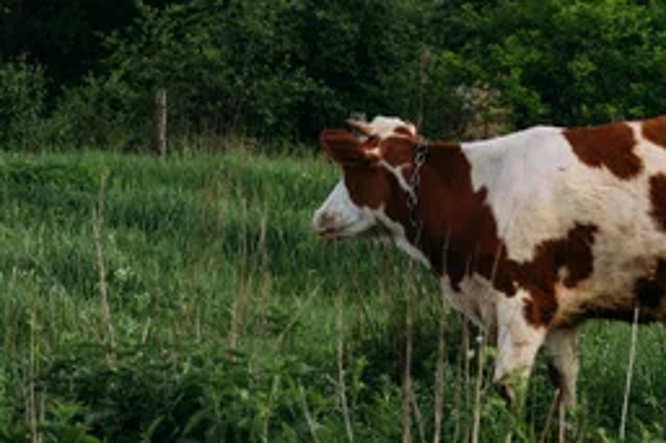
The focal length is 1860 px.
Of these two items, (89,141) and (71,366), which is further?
(89,141)

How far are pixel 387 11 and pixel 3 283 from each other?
17.0 m

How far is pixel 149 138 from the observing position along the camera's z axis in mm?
23327

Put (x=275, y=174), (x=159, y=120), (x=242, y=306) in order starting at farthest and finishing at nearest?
(x=159, y=120), (x=275, y=174), (x=242, y=306)

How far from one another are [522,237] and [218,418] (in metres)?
2.72

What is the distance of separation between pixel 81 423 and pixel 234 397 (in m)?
0.54

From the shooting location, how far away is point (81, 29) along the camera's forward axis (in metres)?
30.6

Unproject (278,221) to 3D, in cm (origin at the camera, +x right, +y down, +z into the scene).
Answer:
(-43, 0, 1478)

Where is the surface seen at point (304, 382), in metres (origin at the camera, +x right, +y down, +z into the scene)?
(-0.11, 0.62, 7.23)

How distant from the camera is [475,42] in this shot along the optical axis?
23.4 meters

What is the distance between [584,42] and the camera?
72.7 ft

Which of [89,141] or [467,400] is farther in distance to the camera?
[89,141]

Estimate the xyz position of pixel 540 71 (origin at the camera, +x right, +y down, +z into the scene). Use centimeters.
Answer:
(250, -181, 2229)

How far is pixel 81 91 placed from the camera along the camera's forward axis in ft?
84.4

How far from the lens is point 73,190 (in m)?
15.7

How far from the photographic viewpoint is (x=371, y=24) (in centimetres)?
2765

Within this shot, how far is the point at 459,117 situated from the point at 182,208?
848 centimetres

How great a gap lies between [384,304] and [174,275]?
3005 mm

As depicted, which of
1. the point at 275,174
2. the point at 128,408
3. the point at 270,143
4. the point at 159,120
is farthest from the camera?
the point at 270,143

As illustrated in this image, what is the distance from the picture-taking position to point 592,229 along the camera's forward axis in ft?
28.1

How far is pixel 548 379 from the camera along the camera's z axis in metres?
8.81

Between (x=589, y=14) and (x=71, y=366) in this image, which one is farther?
(x=589, y=14)

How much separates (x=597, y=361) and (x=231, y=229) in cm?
569
